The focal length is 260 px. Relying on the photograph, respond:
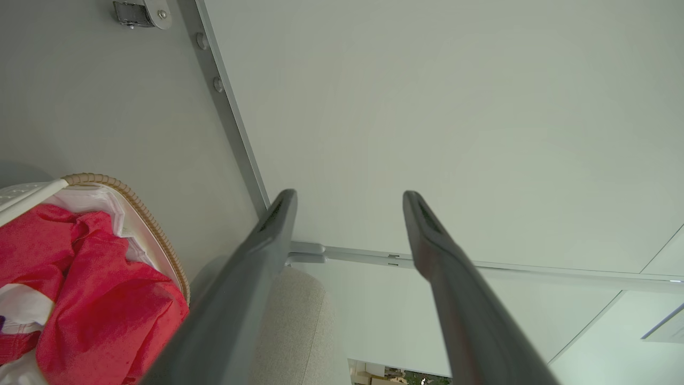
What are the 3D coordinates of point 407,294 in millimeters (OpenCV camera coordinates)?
(257, 444, 1037)

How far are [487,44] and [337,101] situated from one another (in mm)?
314

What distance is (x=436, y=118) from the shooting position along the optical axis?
579mm

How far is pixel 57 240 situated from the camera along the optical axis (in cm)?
27.5

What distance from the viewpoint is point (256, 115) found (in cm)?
66.0

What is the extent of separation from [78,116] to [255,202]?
55.0 centimetres

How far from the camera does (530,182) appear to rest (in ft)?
2.06

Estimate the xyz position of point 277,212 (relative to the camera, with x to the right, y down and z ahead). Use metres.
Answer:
(-0.023, 0.010, 0.093)

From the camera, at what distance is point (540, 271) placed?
2.690 ft

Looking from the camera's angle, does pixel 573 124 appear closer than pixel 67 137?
No

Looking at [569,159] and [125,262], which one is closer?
[125,262]

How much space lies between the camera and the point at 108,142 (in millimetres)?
431

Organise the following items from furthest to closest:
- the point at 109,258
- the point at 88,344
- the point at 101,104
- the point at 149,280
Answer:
1. the point at 101,104
2. the point at 149,280
3. the point at 109,258
4. the point at 88,344

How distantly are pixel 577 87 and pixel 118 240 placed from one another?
2.651ft

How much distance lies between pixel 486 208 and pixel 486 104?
30.4 cm

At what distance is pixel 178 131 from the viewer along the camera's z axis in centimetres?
57.4

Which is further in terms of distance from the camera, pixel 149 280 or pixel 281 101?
pixel 281 101

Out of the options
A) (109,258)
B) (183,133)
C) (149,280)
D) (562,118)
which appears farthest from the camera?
(183,133)

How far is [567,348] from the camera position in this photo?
1.08 metres

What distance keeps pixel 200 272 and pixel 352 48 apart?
65.1 centimetres

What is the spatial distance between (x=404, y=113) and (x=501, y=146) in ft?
0.77

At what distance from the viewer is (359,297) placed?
1.12 metres

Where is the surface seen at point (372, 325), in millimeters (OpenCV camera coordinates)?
(143, 694, 1257)
